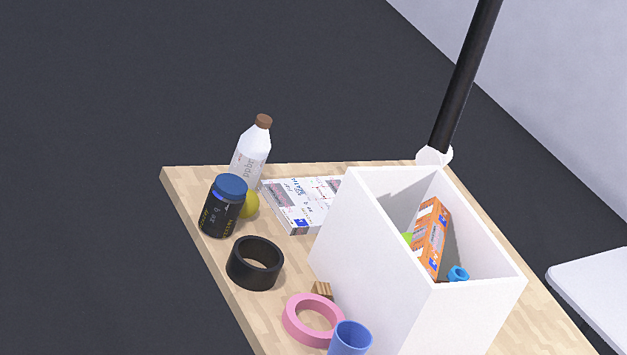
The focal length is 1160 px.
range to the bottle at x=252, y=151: 6.9 feet
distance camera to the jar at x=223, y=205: 6.7 feet
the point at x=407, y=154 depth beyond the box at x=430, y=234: 7.9 feet
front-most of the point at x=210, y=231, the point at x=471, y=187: the point at x=210, y=231
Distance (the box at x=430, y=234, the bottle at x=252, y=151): 1.2 feet
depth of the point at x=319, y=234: 6.8 feet
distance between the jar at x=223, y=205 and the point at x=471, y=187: 7.9 feet
